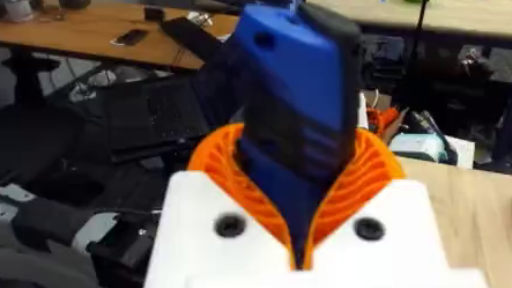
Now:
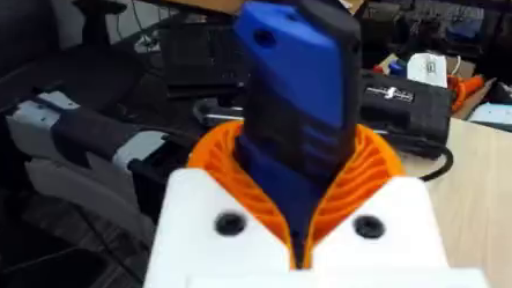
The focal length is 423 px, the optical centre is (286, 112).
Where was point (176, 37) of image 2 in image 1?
[114, 98]
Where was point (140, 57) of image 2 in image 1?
[77, 107]
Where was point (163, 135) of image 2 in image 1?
[115, 216]
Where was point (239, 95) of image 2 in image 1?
[180, 151]
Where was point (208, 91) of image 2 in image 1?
[151, 151]
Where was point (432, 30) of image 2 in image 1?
[360, 56]
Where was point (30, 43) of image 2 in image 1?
out of view
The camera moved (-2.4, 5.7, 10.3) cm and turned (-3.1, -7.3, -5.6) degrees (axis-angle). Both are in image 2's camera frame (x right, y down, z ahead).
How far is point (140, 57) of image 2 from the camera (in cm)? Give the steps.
In image 1: (77, 107)
Lens distortion: small
Corrected for the turn = (77, 107) rotated by (3.1, 7.3, 5.6) degrees = (142, 68)
Parallax in y = 68 − 57 = 11 px
Pixels from centre = 68 − 112 = -44 px
Depth = (focal length × move down − pixels from centre × move ahead) ÷ parallax = (423 × 5.7 − (-44) × 10.3) ÷ 11 = (2411.1 − (-453.2)) ÷ 11 = 2864.3 ÷ 11 = 260.4 cm
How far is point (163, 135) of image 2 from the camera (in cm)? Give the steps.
In image 1: (115, 216)
Lens distortion: small
Corrected for the turn = (115, 216) rotated by (3.1, 7.3, 5.6) degrees = (169, 175)
Parallax in y = 175 − 135 = 40 px
Pixels from centre = 175 − 112 = 63 px
Depth = (focal length × move down − pixels from centre × move ahead) ÷ parallax = (423 × 5.7 − 63 × 10.3) ÷ 40 = (2411.1 − 648.9) ÷ 40 = 1762.2 ÷ 40 = 44.1 cm
